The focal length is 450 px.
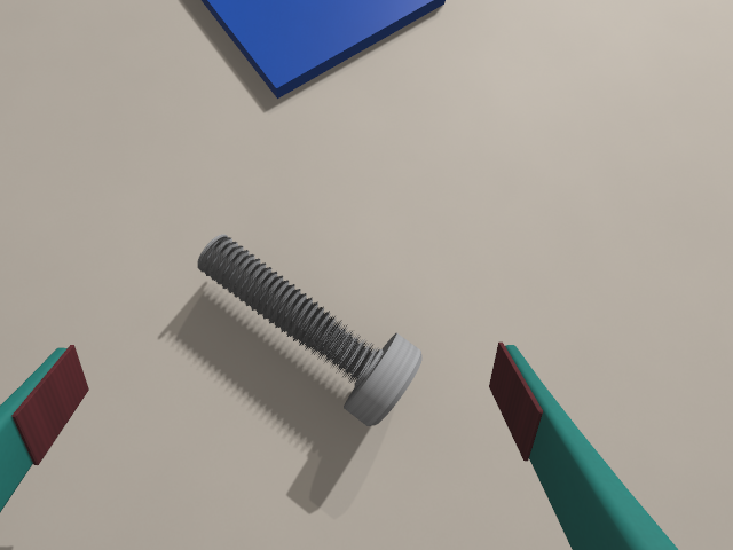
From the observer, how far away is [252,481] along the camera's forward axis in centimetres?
14.9

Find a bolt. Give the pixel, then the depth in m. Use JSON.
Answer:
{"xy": [316, 329], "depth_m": 0.143}

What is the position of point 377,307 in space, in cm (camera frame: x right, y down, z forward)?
(0.4, 1.3, 17.1)

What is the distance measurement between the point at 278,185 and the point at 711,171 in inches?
7.32

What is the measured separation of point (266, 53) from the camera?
18.8cm

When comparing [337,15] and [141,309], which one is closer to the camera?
[141,309]

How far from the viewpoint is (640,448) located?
0.555 ft

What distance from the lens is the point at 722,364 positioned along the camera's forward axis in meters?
0.182

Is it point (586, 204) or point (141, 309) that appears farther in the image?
point (586, 204)

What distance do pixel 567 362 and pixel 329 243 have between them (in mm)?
101

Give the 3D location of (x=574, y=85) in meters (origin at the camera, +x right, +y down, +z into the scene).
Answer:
(0.093, -0.085, 0.210)

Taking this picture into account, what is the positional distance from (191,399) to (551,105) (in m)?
0.193

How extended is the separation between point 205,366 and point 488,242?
0.392 feet

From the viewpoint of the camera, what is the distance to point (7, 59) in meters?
0.180

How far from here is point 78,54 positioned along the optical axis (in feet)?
0.605

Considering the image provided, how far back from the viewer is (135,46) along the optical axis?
18.9 centimetres

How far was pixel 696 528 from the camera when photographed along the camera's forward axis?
0.164 meters
